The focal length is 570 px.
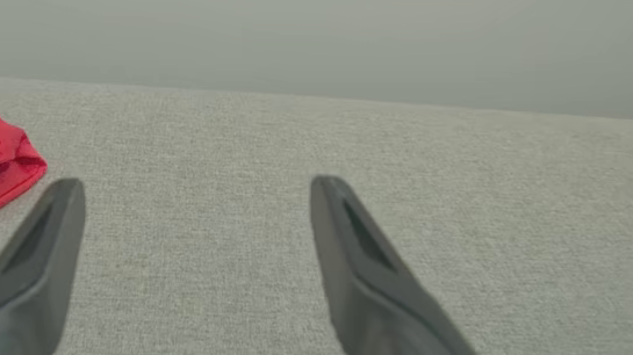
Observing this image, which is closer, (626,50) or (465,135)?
(465,135)

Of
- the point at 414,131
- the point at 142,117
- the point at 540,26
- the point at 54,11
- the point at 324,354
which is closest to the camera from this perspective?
the point at 324,354

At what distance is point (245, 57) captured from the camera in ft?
2.27

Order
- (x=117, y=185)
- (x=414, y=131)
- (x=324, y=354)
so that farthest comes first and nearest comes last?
(x=414, y=131), (x=117, y=185), (x=324, y=354)

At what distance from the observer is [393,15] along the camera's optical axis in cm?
68.4

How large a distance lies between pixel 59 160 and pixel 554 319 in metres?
0.28

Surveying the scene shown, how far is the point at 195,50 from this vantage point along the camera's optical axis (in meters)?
0.68

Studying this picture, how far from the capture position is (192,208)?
1.035 feet

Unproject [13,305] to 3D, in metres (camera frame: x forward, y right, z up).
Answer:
(0.069, -0.040, -0.017)

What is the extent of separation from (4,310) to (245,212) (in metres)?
0.25

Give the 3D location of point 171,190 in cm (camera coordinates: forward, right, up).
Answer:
(32.4, -8.4, -0.8)

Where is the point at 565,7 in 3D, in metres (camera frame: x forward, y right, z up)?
(0.704, 0.271, 0.192)

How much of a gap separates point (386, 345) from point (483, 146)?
1.269 ft

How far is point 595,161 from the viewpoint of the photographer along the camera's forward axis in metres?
0.46

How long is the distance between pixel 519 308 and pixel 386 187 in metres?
0.10

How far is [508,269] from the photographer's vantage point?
32.8 cm

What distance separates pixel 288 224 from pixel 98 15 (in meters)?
0.45

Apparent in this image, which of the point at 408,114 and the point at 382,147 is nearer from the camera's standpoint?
the point at 382,147

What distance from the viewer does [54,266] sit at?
78 millimetres

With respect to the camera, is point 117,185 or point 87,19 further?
point 87,19

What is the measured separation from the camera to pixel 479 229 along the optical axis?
35.4 centimetres

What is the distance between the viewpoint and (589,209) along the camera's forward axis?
1.302 feet

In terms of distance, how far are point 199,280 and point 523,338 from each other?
15.2 cm
